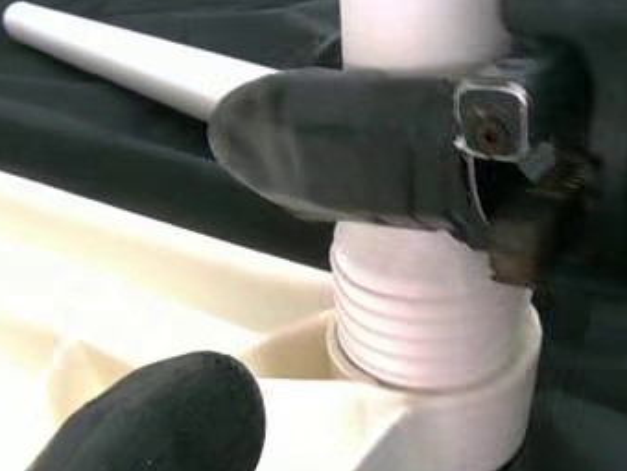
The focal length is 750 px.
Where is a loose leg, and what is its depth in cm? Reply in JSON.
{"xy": [113, 56], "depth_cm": 38.1}
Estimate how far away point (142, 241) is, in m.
0.227
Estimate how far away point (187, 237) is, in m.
0.223
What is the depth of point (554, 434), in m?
0.205
